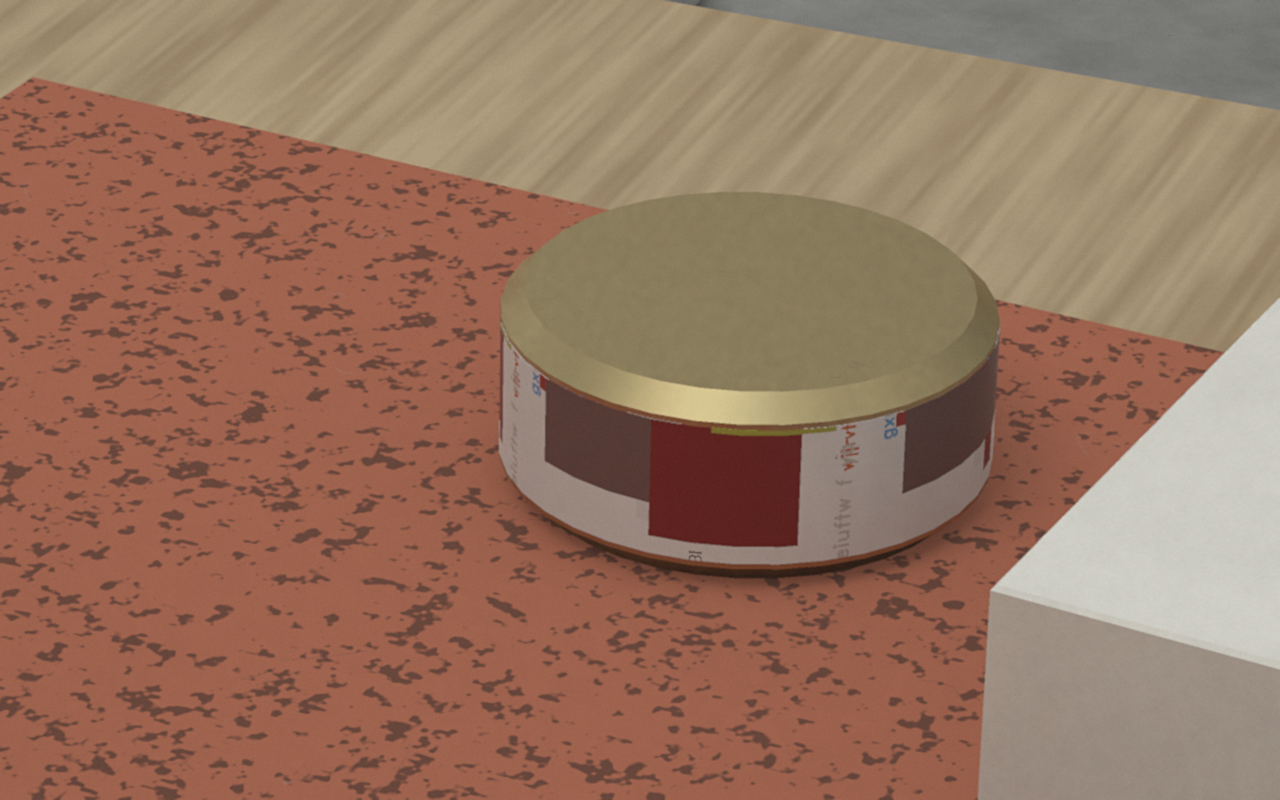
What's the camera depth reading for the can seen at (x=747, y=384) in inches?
Roughly 34.7 inches from the viewpoint.
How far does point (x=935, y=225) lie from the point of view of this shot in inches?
The camera is 40.3 inches from point (x=935, y=225).
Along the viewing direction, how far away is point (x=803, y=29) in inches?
It's about 43.5 inches away.
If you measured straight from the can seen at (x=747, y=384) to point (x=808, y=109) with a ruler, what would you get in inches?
I'd say 7.7 inches.
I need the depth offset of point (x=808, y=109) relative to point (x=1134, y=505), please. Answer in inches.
9.7 inches more distance.
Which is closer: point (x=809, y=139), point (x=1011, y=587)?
point (x=1011, y=587)
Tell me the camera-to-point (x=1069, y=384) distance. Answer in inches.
About 37.9 inches from the camera.
